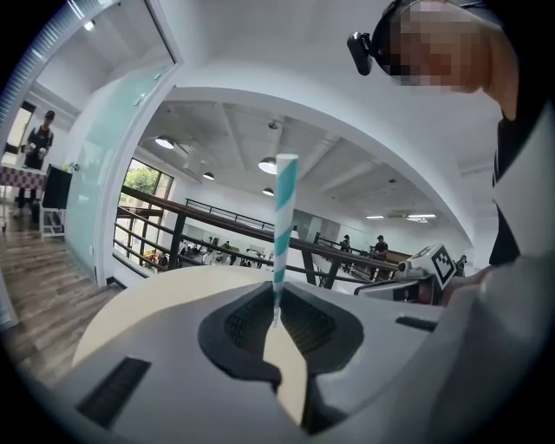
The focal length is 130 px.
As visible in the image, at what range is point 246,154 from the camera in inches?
194.19

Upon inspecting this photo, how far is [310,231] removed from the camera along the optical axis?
698.5 cm

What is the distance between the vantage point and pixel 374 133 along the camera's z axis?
1007 millimetres

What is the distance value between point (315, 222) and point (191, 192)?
6.807m

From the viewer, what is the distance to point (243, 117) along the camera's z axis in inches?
113.47

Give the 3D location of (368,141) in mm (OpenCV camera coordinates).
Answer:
(947, -811, 1072)

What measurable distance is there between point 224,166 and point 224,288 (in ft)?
22.975

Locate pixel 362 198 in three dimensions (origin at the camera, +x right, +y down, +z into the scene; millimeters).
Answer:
(4052, -1040, 5523)

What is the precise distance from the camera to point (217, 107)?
234.0cm

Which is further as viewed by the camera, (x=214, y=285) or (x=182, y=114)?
(x=182, y=114)

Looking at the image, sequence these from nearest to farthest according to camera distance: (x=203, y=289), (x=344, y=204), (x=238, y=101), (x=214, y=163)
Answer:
1. (x=203, y=289)
2. (x=238, y=101)
3. (x=214, y=163)
4. (x=344, y=204)

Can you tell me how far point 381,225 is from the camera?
651.6 centimetres

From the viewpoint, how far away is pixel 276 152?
166.30 inches

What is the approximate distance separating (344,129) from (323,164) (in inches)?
146.42

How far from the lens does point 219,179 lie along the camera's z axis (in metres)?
6.200

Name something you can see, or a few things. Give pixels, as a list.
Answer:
- straw (284, 220)

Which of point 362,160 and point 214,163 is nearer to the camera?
point 362,160

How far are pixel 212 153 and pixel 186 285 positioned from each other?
6011 millimetres
